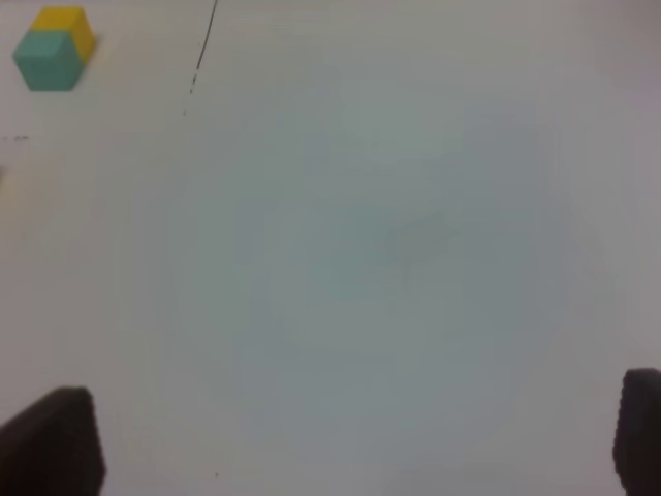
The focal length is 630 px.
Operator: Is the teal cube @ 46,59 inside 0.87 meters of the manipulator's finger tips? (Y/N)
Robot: Y
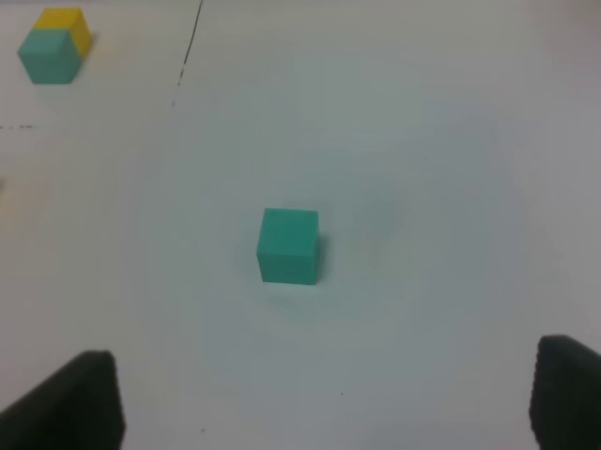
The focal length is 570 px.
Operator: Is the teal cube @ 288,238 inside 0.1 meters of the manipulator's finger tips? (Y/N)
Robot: N
